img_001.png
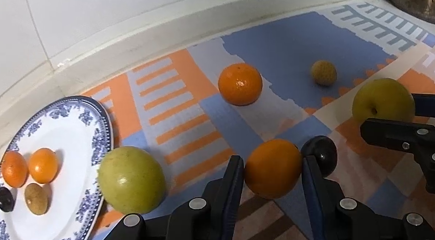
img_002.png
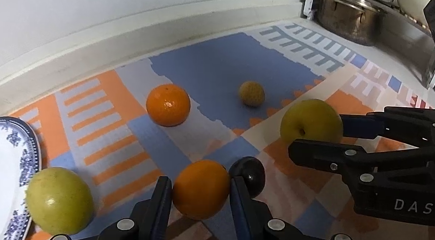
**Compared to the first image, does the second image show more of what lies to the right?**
yes

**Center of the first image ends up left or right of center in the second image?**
left

